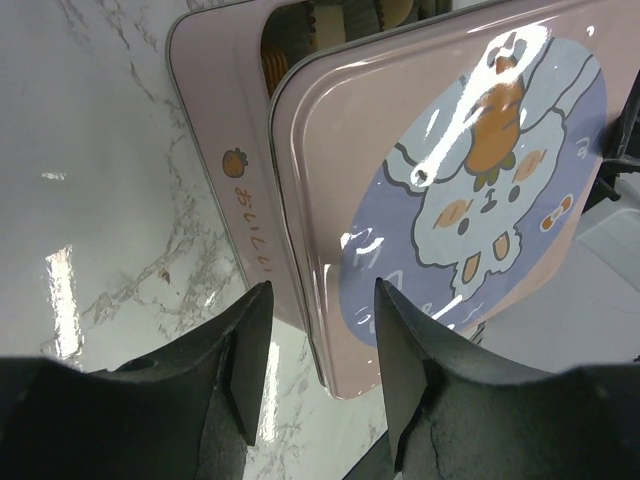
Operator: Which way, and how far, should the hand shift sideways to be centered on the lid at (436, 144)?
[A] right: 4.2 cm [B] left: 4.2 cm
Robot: A
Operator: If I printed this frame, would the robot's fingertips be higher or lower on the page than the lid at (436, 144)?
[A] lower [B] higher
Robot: A
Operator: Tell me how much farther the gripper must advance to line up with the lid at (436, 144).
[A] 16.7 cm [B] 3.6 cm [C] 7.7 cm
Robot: B
